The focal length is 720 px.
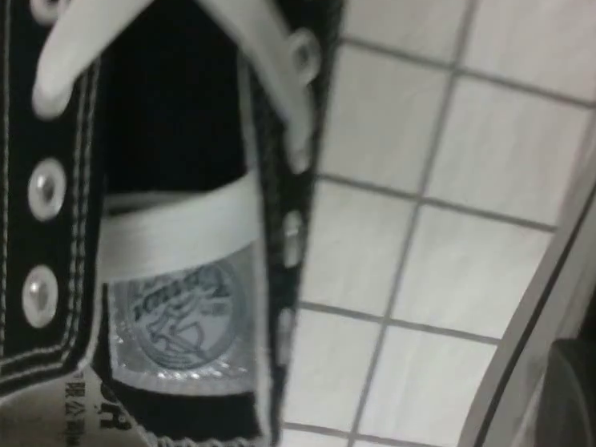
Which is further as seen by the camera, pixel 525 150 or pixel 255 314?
pixel 525 150

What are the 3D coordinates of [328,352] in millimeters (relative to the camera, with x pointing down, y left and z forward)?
(40, -10, 224)

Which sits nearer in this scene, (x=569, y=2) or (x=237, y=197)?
(x=237, y=197)

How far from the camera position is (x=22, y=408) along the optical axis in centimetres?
19.1

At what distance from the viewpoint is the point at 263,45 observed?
127 millimetres

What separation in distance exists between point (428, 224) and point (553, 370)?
4.39 inches

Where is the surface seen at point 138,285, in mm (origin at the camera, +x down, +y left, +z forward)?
(11, 28, 128)

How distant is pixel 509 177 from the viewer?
0.221m

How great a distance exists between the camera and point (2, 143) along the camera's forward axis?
0.134m

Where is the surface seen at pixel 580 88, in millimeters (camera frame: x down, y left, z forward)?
(-41, -86, 219)

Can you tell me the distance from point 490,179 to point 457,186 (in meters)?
0.011

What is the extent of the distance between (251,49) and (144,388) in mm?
62

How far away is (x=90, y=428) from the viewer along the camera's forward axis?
195 millimetres

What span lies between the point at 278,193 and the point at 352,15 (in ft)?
0.317

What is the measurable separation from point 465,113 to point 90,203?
0.423ft

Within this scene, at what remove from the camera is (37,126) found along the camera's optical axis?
130 millimetres

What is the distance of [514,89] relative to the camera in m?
0.215

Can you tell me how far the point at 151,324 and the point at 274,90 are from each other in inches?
1.82

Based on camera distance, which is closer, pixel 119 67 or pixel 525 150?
pixel 119 67

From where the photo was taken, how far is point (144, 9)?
126 millimetres

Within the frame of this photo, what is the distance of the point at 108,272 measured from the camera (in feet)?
0.420
